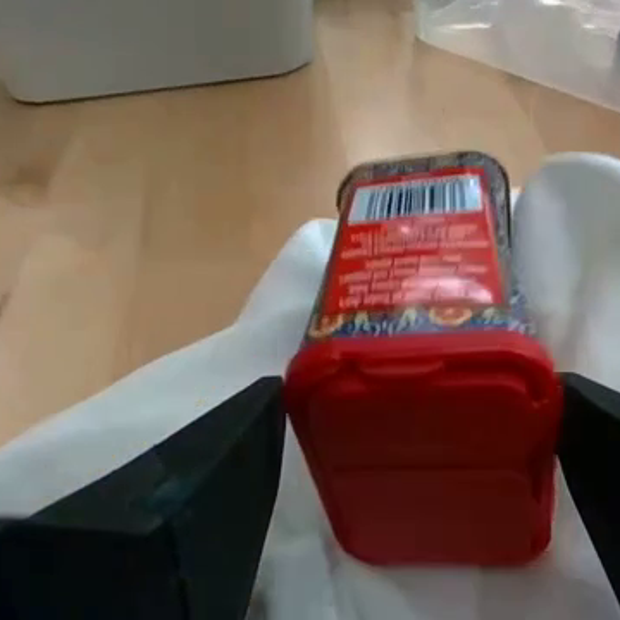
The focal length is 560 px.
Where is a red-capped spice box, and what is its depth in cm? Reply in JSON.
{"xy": [422, 384], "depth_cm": 8.9}
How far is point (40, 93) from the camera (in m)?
0.312
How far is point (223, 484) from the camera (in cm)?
7.4
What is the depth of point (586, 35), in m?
0.342
